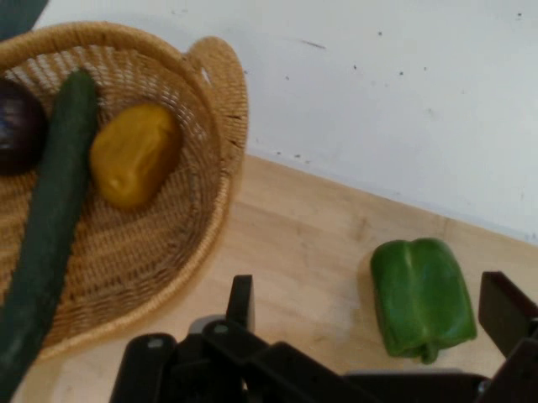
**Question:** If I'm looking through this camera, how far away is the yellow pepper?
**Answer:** The photo places the yellow pepper at a depth of 40.5 centimetres.

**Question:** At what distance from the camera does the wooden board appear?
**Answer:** Relative to the camera, the wooden board sits at a depth of 42.7 centimetres.

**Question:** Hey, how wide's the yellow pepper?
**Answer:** To fit around the yellow pepper, the fingers should spread 6.5 centimetres.

